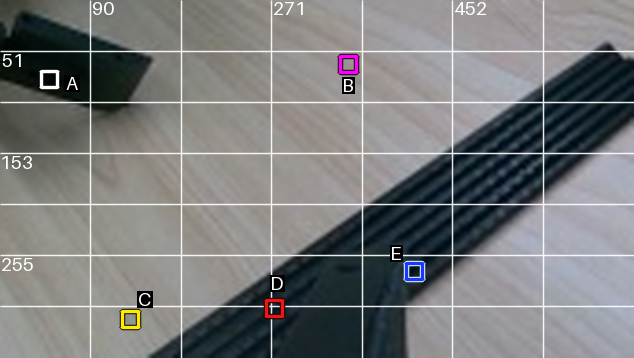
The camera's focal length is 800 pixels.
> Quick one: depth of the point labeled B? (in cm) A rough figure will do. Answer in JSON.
{"estimate_cm": 28}
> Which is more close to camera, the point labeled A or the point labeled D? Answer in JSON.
{"estimate": "point labeled D"}
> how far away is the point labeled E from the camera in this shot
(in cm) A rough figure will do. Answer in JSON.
{"estimate_cm": 22}
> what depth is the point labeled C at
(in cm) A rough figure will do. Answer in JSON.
{"estimate_cm": 24}
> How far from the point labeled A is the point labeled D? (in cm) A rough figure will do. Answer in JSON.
{"estimate_cm": 11}
